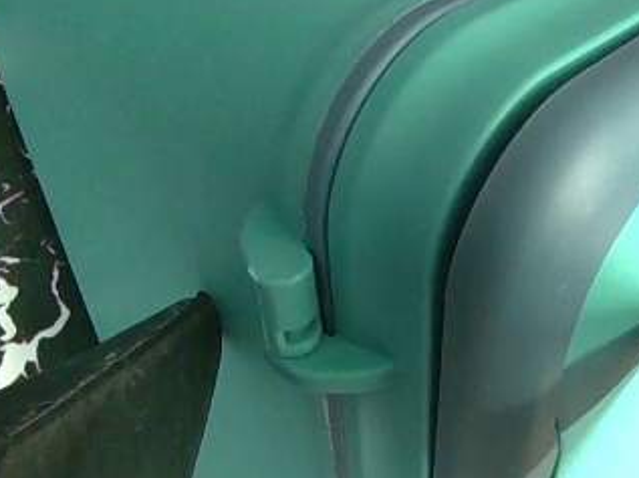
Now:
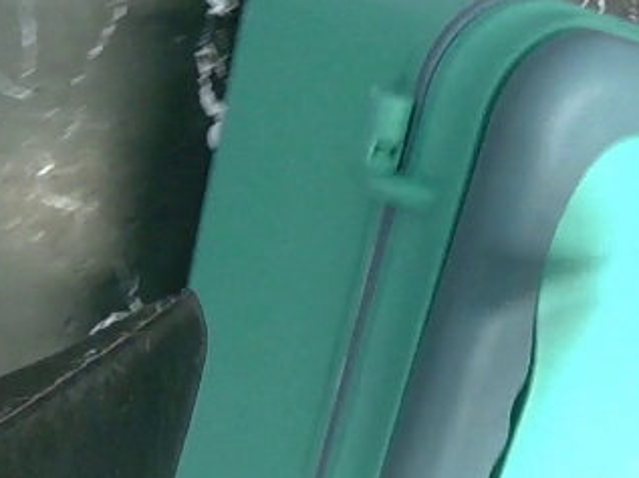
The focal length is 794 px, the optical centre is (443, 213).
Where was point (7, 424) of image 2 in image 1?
on the gripper
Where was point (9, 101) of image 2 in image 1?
out of view
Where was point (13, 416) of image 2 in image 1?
on the gripper
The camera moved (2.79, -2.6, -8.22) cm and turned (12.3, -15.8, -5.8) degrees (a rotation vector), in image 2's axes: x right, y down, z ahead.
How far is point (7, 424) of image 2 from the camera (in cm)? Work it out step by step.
Match in image 1: it moves with the camera, so can't triangulate
Estimated depth ≈ 8.5 cm
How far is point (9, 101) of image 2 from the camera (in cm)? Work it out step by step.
Match in image 1: out of view, so can't triangulate
Estimated depth ≈ 23.2 cm
